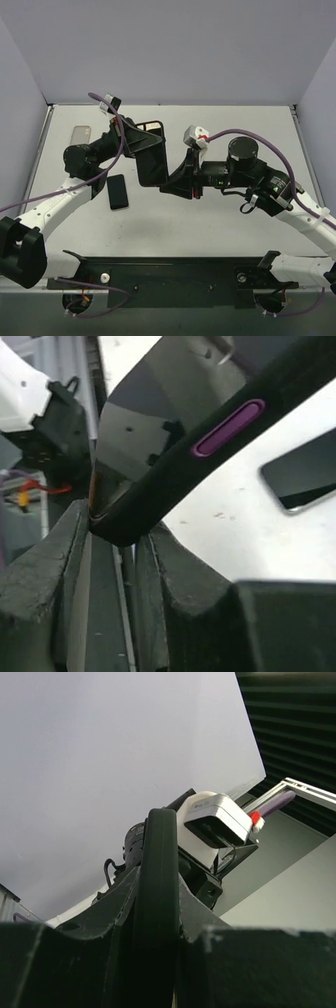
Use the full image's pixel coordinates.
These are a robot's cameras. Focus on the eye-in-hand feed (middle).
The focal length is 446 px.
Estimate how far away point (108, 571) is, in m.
0.522
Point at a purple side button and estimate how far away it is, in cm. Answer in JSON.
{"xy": [228, 426], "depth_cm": 9.4}
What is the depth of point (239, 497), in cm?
52.2
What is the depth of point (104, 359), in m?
0.704
